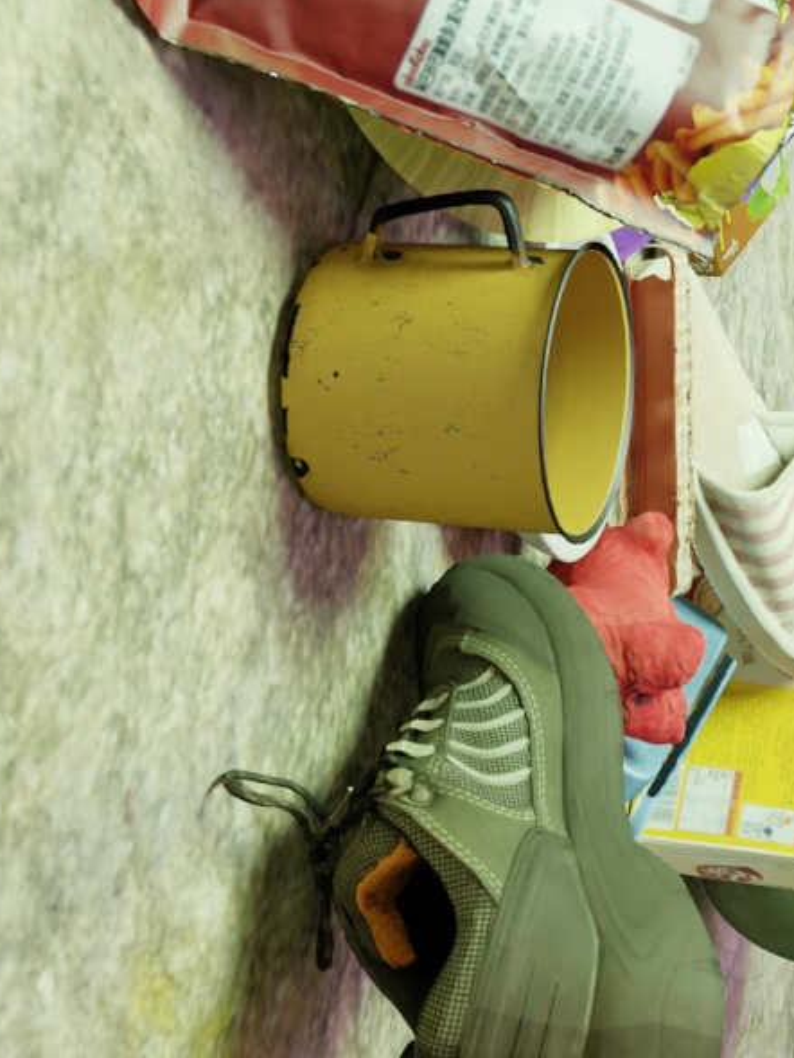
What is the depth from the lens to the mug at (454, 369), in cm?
55.6
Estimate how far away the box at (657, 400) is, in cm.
82.9
